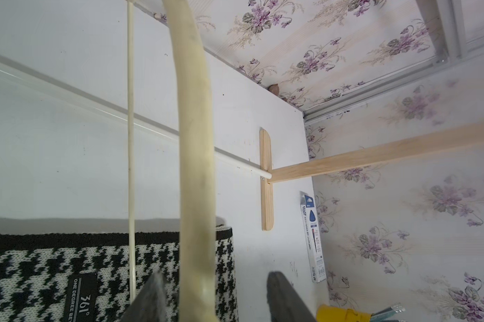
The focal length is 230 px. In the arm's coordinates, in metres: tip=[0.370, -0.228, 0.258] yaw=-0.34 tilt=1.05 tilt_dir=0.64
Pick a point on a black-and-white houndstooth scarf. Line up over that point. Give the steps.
Black-and-white houndstooth scarf: pixel (1, 301)
Going straight down, the gripper lands at: (70, 254)
Error right in the picture ≈ -0.047 m
Error up in the picture ≈ -0.035 m
Picture right, in the arm's axes = (cos(yaw), sin(yaw)) = (cos(-0.34), sin(-0.34)) = (0.943, -0.333)
Picture up, in the arm's axes = (-sin(yaw), cos(yaw)) = (0.333, 0.943)
Move = error right × picture right + error up × picture up = -0.047 × (0.943, -0.333) + (-0.035) × (0.333, 0.943) = (-0.056, -0.017) m
Target = tip + move = (0.370, -0.228) + (-0.056, -0.017) = (0.314, -0.245) m
Distance to move = √((-0.056)² + (-0.017)²) = 0.059 m
Lined up before moving (within 0.02 m)? 0.059 ≥ 0.02, so no
